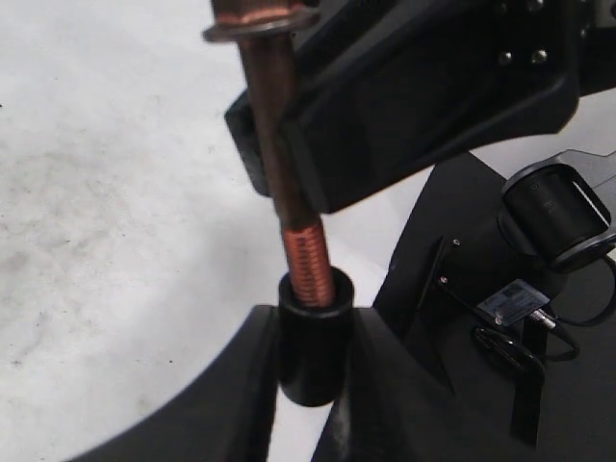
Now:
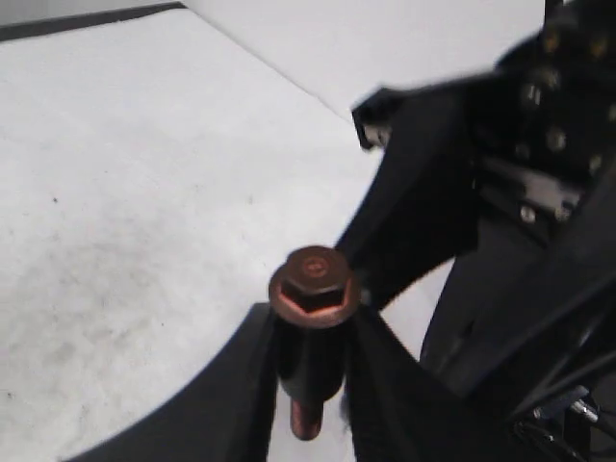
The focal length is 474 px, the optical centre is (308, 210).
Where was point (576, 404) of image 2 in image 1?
[535, 313]
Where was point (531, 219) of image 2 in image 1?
moved
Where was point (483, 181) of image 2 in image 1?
moved
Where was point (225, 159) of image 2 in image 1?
[189, 70]
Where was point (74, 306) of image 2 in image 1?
[27, 215]
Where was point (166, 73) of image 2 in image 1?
out of view
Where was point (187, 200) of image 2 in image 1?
[147, 111]
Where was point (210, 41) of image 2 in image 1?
out of view
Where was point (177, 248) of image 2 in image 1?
[138, 160]
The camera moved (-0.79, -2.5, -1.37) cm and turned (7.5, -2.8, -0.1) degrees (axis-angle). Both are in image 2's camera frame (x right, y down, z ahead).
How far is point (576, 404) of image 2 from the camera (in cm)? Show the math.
Match in image 1: (535, 313)
Lens distortion: small
With the camera's turn undone = (535, 313) rotated by (-7.5, 2.8, 0.1) degrees = (574, 384)
Disparity in y = 384 - 404 = -20 px
Pixels from centre = 384 - 210 = 174 px
Depth = (focal length × move down - pixels from centre × move ahead) / disparity = (474 × (-2.5) - 174 × (-1.37)) / (-20) = (-1185 - (-238.38)) / (-20) = -946.62 / (-20) = 47.3 cm
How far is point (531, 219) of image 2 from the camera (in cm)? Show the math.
Match in image 1: it moved, so can't triangulate
Depth by eye ≈ 16.1 cm
